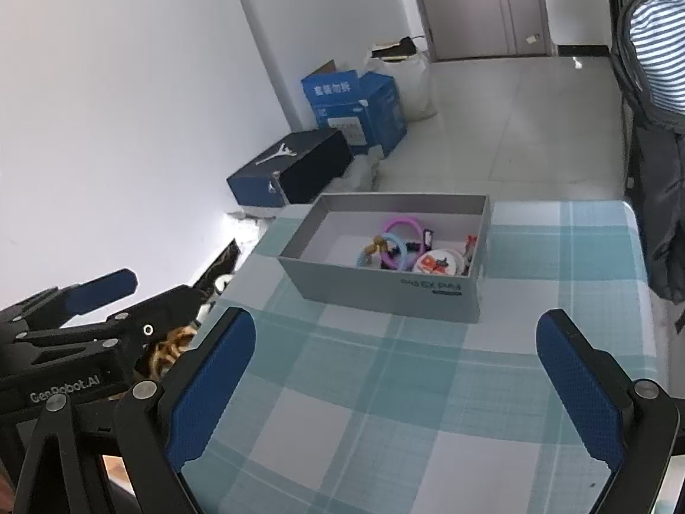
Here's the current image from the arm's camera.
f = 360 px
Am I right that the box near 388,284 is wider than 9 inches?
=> No
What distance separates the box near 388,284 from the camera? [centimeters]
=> 28.6
